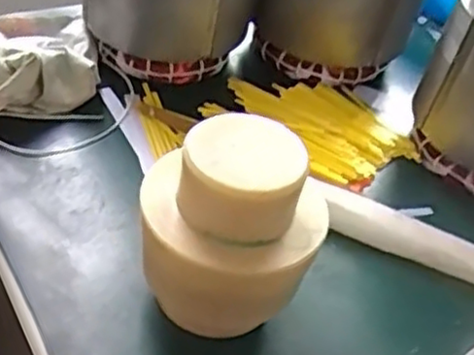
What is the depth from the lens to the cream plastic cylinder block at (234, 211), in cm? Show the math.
Edge pixels: (234, 112), (234, 337)
True size across the view ≈ 13.9 cm
Apparent size = 337 - 112 = 225 px
Focal length ≈ 690 px
Depth = focal length × true size / apparent size = 690 × 13.9 / 225 = 42.6 cm
